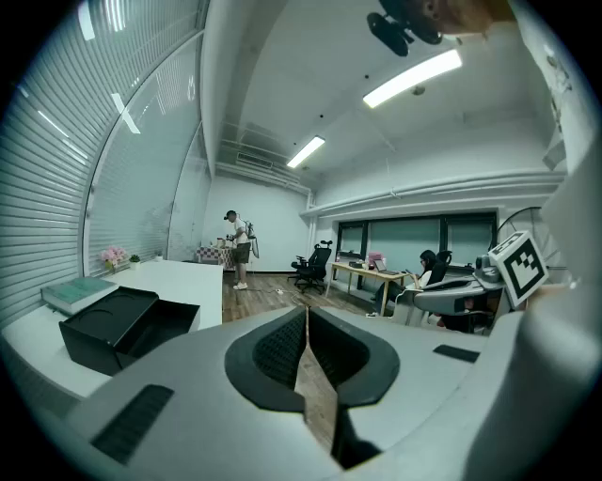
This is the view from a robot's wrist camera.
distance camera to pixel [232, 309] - 183cm.
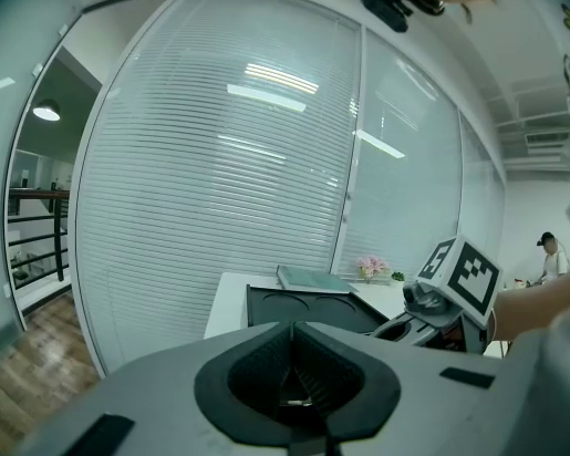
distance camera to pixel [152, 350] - 50cm.
